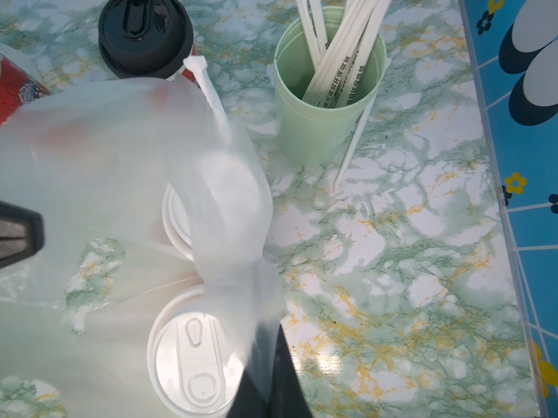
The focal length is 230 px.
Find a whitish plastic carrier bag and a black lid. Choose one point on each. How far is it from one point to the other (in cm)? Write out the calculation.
Whitish plastic carrier bag: at (80, 351), depth ≈ 33.9 cm
Black lid: at (145, 29), depth ≈ 20.7 cm
Difference across the image ≈ 37.9 cm
Depth difference = 33.9 − 20.7 = 13.2 cm
Straight-line distance = √(difference across the image² + depth difference²) = √(37.9² + 13.2²) = 40.1 cm
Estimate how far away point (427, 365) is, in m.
0.316
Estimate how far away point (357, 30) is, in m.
0.226
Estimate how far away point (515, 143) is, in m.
0.352
